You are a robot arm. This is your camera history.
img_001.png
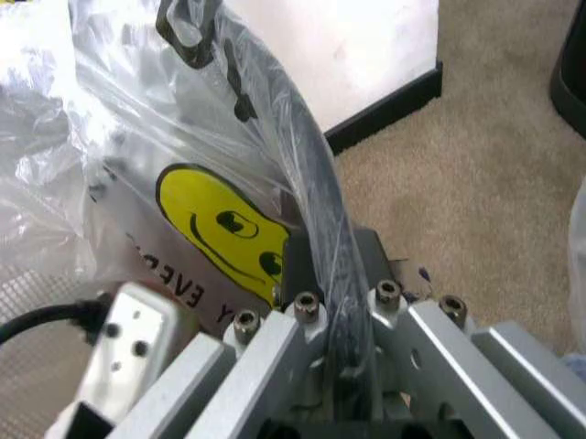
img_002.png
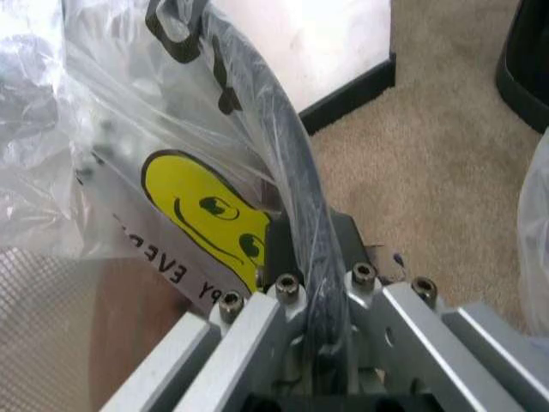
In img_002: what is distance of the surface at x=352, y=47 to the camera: 50.0 centimeters
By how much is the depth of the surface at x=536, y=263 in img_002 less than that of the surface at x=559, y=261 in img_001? 7.8 centimeters
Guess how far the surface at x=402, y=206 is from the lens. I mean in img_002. 45.6 centimeters
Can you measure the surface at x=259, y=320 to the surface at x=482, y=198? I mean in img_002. 47.7 centimeters
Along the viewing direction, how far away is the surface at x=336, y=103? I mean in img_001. 53.6 centimeters
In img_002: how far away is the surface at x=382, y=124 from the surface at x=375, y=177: 9.8 centimeters
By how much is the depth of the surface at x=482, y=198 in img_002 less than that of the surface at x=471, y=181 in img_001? 6.8 centimeters
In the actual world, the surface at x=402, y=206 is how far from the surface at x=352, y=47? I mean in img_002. 23.1 centimeters
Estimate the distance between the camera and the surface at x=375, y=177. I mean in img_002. 49.5 centimeters
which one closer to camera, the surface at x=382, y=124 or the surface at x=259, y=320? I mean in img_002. The surface at x=259, y=320
